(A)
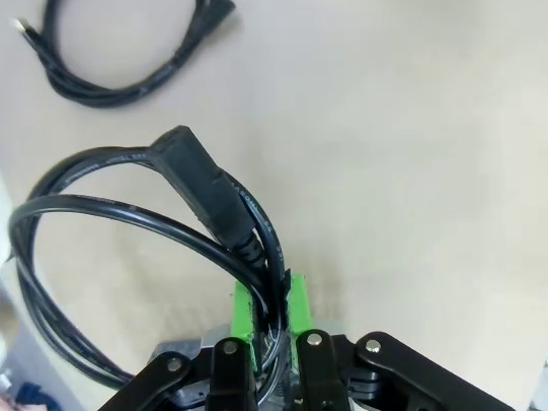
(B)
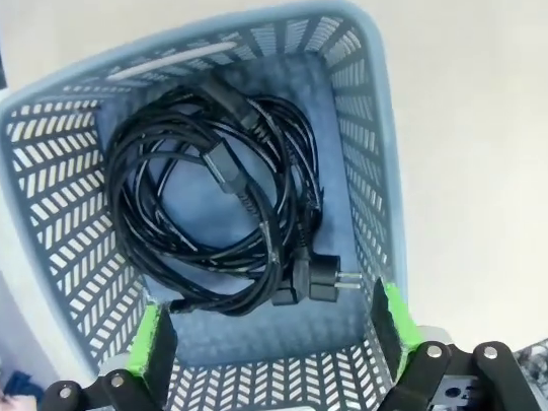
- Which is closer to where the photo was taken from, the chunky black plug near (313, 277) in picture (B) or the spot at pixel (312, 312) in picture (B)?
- The chunky black plug near (313, 277) in picture (B)
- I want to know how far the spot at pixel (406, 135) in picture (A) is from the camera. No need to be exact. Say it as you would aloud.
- Two hundred eighty-five millimetres
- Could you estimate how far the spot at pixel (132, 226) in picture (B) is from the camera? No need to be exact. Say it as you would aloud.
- Two hundred ninety-five millimetres
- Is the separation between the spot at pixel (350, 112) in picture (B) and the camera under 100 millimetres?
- No
